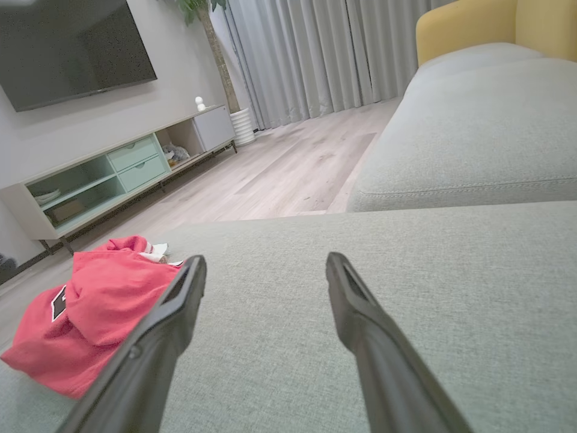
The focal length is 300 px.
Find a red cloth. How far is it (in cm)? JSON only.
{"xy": [61, 350], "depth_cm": 25.5}
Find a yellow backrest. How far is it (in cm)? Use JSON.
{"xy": [547, 20], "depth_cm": 118.1}
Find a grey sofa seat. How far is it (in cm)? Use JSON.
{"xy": [508, 281], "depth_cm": 20.2}
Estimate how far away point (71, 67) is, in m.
1.981
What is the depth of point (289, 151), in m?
2.446
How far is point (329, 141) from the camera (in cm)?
236.4
